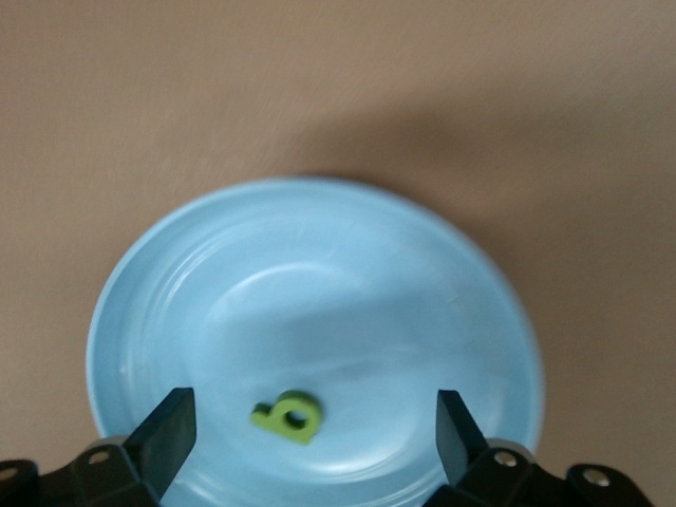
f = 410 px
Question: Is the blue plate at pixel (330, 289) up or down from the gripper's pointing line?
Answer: Up.

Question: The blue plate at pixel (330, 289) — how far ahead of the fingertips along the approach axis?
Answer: 26 millimetres.

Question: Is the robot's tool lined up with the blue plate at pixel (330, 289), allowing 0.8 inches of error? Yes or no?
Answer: No

